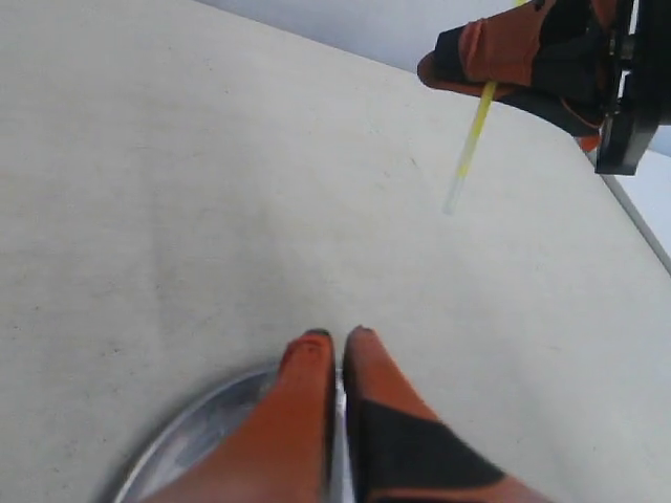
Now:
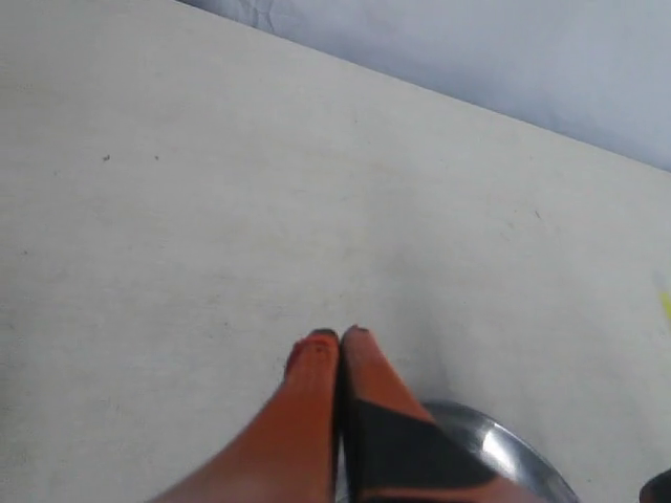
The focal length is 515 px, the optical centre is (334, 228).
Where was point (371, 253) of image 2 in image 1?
[231, 212]
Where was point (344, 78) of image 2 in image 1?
[194, 21]
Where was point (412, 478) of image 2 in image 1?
on the gripper
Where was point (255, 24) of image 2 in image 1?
out of view
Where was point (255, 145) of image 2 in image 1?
[79, 97]
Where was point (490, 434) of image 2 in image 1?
hidden
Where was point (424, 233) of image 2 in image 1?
[292, 187]
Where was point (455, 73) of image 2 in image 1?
[323, 18]
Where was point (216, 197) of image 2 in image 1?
[25, 160]
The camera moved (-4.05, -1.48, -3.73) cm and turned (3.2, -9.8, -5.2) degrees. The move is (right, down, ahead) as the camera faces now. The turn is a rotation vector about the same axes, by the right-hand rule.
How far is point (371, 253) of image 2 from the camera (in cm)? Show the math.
Same point in image 1: (231, 212)
Lens distortion: small
Without the rotation = (231, 212) rotated by (-3.2, 9.8, 5.2) degrees = (321, 236)
Parallax in x = 321 − 371 = -50 px
Pixels from centre = 321 − 334 = -13 px
Depth = (focal length × move right − pixels from centre × move ahead) / parallax = (515 × (-4.05) − (-13) × (-3.73)) / (-50) = (-2085.75 − 48.49) / (-50) = -2134.24 / (-50) = 42.7 cm
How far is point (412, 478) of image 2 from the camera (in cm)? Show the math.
Same point in image 1: it moves with the camera, so can't triangulate
Estimated depth ≈ 6.3 cm
